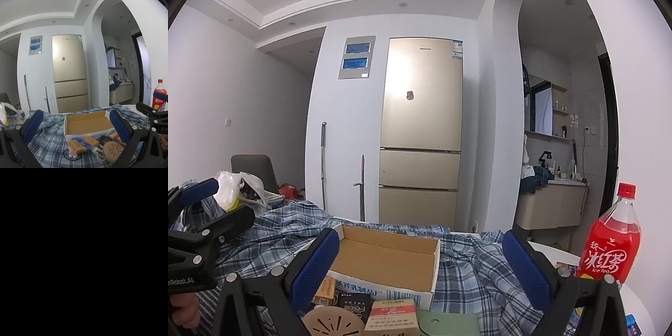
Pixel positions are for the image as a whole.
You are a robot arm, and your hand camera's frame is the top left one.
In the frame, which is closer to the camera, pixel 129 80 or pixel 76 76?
pixel 76 76

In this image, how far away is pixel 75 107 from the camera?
1.248 meters

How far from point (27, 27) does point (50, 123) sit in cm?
228.0

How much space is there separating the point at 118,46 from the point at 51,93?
7.610 ft

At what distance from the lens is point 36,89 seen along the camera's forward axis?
1488 millimetres

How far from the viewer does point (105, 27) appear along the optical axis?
1.694 meters

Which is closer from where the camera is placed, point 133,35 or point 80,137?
point 80,137

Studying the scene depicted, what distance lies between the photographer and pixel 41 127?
29.3 centimetres

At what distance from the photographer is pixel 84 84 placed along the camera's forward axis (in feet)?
4.212

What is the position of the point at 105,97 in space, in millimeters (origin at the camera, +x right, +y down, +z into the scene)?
(438, 255, 1515)

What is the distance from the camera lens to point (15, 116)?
298 mm

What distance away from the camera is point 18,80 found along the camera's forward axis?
52.69 inches

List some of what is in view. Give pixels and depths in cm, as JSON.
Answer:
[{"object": "plaid cloth", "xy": [51, 142], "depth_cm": 22.1}, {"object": "fridge", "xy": [69, 72], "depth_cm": 120.8}]

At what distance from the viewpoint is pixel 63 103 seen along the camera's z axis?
1189 millimetres

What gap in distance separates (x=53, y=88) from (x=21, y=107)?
92.6 centimetres

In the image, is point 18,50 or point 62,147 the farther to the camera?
point 18,50

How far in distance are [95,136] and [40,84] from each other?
1.610 metres

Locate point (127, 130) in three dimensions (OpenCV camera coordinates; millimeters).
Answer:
(47, 48, 64)
